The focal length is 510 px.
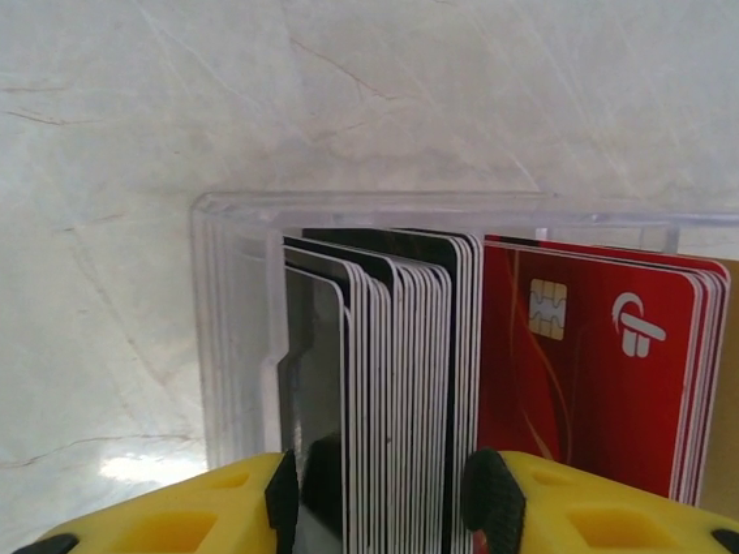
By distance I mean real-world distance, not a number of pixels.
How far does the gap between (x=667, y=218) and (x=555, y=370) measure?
0.249ft

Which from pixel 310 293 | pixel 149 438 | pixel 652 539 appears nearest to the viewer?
pixel 652 539

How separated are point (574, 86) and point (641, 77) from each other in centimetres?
2.1

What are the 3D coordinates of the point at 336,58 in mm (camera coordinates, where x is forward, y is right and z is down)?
(123, -8, -52)

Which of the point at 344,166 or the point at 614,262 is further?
the point at 344,166

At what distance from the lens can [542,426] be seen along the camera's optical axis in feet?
0.359

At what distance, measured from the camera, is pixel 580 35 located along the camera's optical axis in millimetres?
134

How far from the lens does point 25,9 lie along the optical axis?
110mm

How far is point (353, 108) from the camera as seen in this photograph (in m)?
0.126

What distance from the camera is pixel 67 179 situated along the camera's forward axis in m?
0.117

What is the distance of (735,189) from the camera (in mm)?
153

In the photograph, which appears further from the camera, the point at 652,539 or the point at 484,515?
the point at 484,515

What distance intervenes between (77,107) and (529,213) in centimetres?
11.4

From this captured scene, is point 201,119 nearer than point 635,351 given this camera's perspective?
No

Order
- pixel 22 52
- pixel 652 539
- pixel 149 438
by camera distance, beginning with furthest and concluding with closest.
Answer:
1. pixel 149 438
2. pixel 22 52
3. pixel 652 539

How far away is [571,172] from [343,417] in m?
0.101

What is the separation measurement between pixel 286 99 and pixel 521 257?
66mm

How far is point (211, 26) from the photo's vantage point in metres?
0.117

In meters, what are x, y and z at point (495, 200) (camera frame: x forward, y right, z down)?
(0.138, 0.034, -0.021)

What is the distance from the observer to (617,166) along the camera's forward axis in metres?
0.143

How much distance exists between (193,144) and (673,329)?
107 mm

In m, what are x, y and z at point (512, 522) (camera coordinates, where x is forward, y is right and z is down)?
(0.071, 0.020, 0.035)

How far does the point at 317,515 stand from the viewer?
8.7 cm
